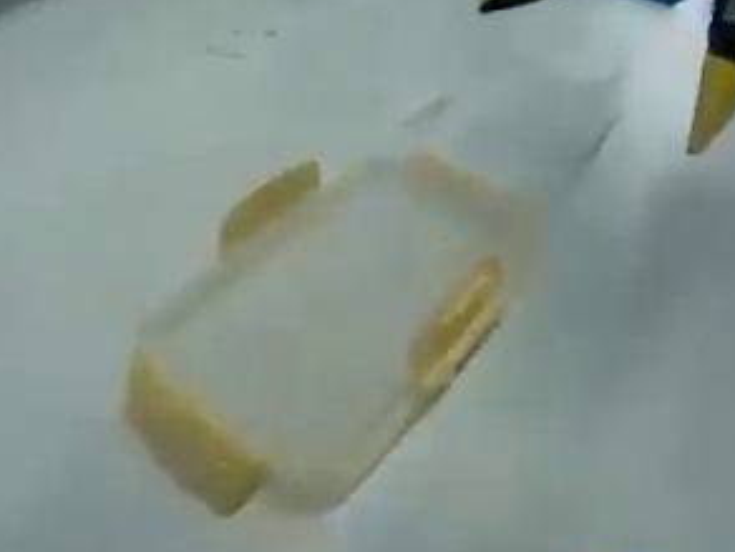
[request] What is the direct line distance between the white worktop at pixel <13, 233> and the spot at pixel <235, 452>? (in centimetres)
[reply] 19.3 centimeters.
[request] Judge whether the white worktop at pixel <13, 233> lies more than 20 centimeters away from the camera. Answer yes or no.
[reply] Yes.
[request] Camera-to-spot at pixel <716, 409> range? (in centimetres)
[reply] 19.5 centimeters.
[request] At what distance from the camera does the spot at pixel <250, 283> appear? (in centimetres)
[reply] 22.7 centimeters.
